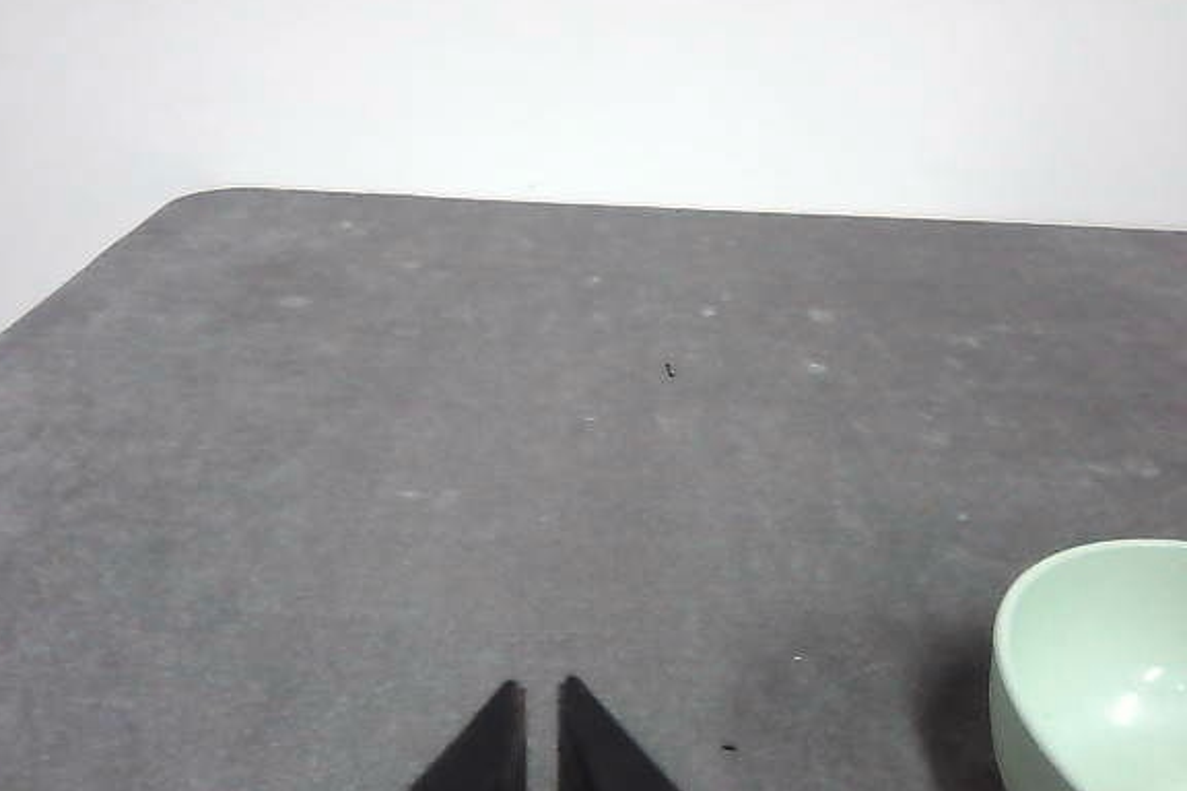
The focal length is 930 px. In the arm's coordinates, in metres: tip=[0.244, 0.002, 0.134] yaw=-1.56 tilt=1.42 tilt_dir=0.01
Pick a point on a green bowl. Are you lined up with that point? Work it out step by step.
Green bowl: at (1105, 730)
Going straight down, the gripper lands: below the image
Error right in the image ≈ 0.164 m
Error up in the image ≈ 0.111 m
Image right, in the arm's axes = (cos(yaw), sin(yaw)) = (cos(-1.56), sin(-1.56)) = (0.011, -1.000)
Image up, in the arm's axes = (-sin(yaw), cos(yaw)) = (1.000, 0.011)
Move = error right * image right + error up * image up = 0.164 * (0.011, -1.000) + 0.111 * (1.000, 0.011) = (0.113, -0.163) m
New position = tip + move = (0.244, 0.002) + (0.113, -0.163) = (0.357, -0.161) m
Distance to move = sqrt(0.113^2 + (-0.163)^2) = 0.198 m
Lined up (within 0.02 m)? 0.198 >= 0.02, so no
